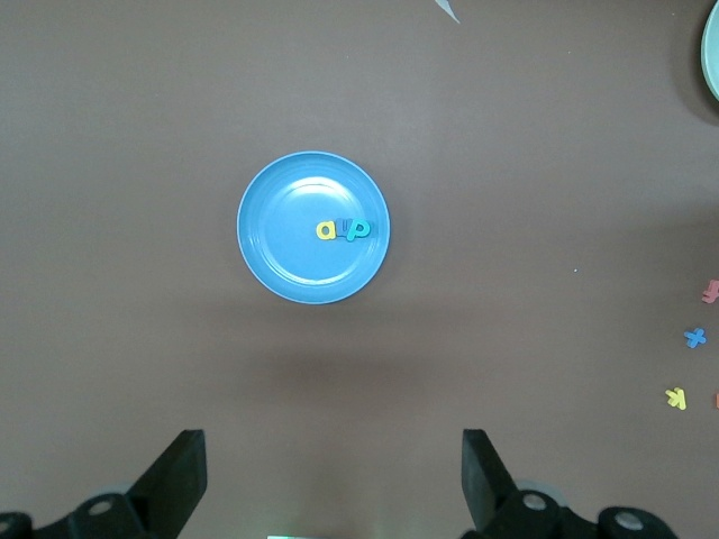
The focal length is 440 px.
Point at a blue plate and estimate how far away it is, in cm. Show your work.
Position in the image: (312, 216)
Edges: (237, 227), (389, 227)
Size in pixels = 389 − 237 = 152 px
Real size ≈ 19.6 cm
Distance from the camera = focal length × real size / size in pixels = 440 × 19.6 / 152 = 56.7 cm
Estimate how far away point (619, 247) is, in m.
0.60
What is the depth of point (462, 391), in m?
0.63
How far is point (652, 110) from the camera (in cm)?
57.3
